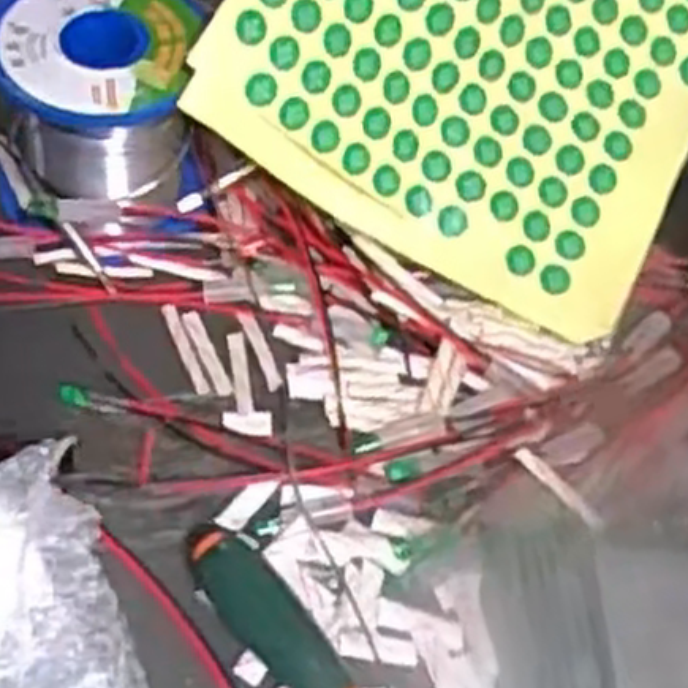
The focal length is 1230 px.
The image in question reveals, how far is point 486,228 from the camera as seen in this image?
379 mm

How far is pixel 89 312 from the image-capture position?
367mm

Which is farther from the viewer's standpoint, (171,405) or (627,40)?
(627,40)

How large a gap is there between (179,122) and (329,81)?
45mm

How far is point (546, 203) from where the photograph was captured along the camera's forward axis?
38.4cm

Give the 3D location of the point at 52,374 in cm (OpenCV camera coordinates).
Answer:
(-8.7, 0.9, 36.2)

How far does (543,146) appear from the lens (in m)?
0.387

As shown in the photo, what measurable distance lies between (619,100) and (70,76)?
0.570 feet

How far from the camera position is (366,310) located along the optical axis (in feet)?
1.223

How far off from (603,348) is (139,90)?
159 millimetres

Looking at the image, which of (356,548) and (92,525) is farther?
(356,548)

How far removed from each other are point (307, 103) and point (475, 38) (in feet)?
0.194

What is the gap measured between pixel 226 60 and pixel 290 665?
0.163 m

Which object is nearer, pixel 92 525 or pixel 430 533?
pixel 92 525

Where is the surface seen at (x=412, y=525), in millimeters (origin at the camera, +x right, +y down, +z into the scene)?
(18, 49, 333)

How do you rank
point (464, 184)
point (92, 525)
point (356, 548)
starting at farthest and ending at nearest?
point (464, 184) > point (356, 548) > point (92, 525)

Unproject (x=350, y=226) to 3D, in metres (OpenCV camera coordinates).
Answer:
(0.002, -0.036, 0.378)

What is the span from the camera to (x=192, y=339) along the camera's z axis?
0.369 m

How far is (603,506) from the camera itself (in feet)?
1.116

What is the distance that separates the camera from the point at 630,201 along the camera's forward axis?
391 millimetres

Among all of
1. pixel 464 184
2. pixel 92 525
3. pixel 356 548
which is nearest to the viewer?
pixel 92 525

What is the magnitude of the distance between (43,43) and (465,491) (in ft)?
0.569

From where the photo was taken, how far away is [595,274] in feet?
1.264
